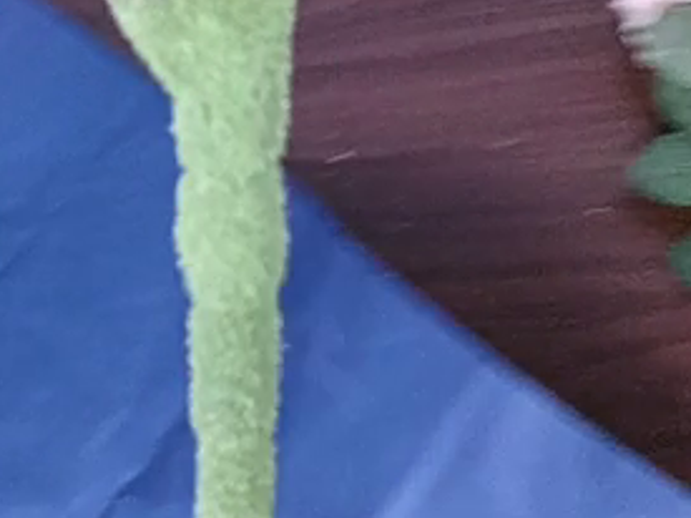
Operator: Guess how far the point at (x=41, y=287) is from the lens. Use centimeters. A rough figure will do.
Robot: 38 centimeters
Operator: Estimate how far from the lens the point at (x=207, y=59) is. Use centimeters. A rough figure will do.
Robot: 8 centimeters
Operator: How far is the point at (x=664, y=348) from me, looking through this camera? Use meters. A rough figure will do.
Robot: 0.31 meters
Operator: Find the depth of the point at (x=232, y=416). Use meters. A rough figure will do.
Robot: 0.08 meters
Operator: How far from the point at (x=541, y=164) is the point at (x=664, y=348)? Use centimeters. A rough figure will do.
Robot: 9 centimeters
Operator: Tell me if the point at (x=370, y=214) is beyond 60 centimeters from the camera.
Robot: no
